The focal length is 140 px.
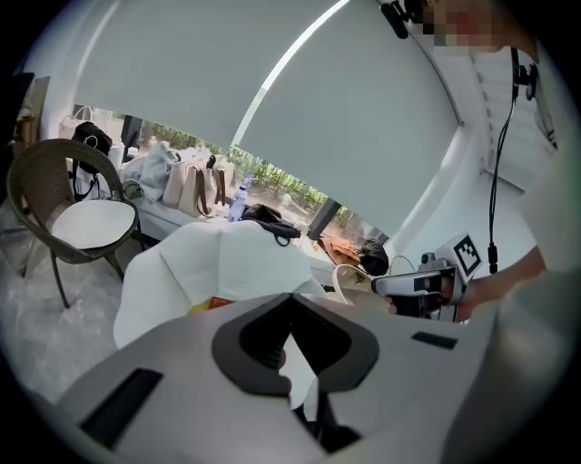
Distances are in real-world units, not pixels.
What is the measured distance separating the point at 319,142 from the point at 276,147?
0.869 ft

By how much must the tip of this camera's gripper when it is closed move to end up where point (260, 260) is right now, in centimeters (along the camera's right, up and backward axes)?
(-14.0, -8.2, -48.5)

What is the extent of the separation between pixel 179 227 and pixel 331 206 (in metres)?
1.061

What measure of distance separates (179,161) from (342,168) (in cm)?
99.2

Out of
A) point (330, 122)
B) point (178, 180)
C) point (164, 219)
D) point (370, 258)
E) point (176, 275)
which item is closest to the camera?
point (176, 275)

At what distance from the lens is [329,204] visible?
1.071 m

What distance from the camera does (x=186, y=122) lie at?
532 millimetres

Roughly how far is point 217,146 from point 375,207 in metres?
1.286

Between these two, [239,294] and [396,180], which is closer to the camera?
[239,294]

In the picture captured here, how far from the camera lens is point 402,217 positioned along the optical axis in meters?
1.249

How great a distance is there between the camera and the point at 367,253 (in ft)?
4.022

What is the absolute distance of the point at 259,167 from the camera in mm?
1115

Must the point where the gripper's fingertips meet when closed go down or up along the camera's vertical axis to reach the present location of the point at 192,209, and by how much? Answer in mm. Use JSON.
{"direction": "up", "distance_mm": 159}

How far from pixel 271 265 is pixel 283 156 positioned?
2.063 ft

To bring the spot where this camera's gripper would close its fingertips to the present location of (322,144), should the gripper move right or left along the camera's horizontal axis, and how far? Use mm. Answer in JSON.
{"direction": "right", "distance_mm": 191}

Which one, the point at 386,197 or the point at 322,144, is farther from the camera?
the point at 386,197

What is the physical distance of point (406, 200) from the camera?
1.134m

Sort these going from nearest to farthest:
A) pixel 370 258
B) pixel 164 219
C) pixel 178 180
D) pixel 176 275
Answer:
pixel 176 275
pixel 178 180
pixel 164 219
pixel 370 258

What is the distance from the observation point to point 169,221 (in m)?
0.625

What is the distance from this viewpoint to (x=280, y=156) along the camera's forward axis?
75.8 centimetres

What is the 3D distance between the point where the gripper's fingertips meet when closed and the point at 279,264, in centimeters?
52.1

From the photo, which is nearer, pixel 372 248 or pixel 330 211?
pixel 330 211

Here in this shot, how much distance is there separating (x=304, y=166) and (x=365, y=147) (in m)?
0.472

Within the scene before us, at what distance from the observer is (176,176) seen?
50.1 cm

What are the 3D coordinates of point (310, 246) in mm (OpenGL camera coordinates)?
(155, -126, -1083)

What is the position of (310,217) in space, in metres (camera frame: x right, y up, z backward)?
(0.199, 0.122, -1.330)

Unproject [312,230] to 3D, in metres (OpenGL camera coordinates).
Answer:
(0.190, -0.003, -1.168)
